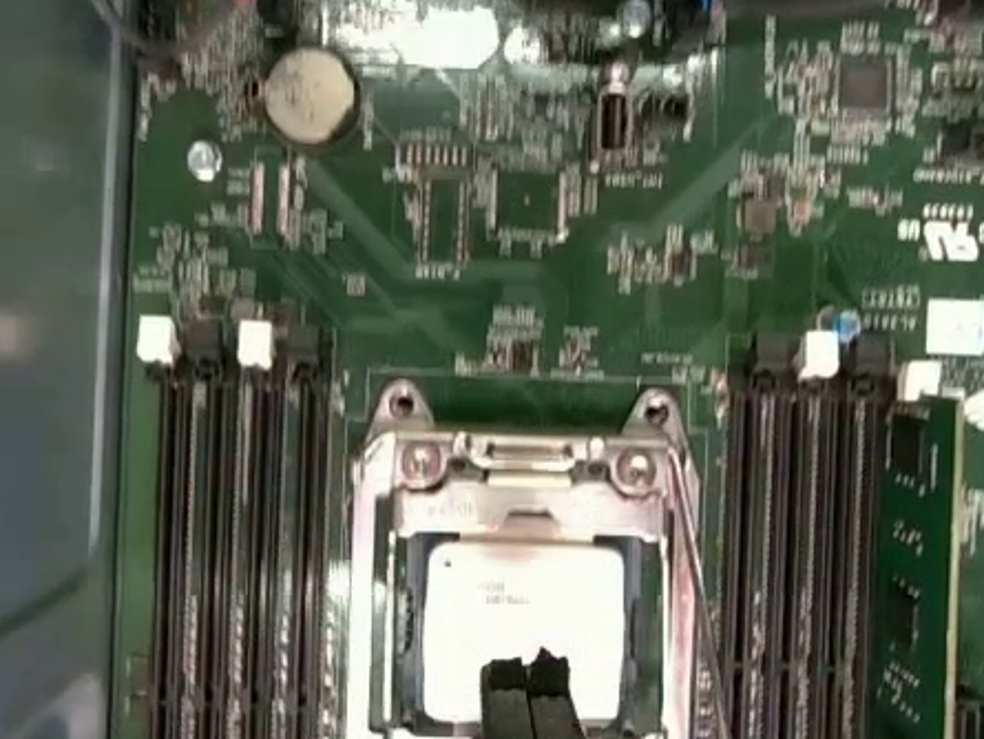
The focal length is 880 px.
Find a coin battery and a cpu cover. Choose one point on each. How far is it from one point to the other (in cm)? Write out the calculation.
Coin battery: pixel (308, 96), depth ≈ 19.0 cm
Cpu cover: pixel (516, 472), depth ≈ 18.8 cm
Gap in the image plane ≈ 9.3 cm
Depth gap = 19.0 - 18.8 = 0.2 cm
Distance = √(gap in the image plane² + depth gap²) = √(9.3² + 0.2²) = 9.3 cm
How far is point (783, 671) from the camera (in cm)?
19.1
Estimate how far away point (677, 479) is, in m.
0.189
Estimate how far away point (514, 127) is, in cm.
19.5
